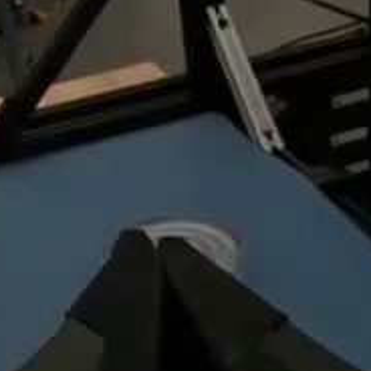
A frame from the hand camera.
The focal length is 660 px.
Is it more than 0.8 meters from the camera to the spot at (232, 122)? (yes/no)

No

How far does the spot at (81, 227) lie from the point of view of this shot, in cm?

51.4 centimeters

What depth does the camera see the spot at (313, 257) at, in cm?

45.8 centimeters

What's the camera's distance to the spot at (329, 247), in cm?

46.5 centimeters

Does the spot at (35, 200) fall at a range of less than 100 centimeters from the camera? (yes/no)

Yes

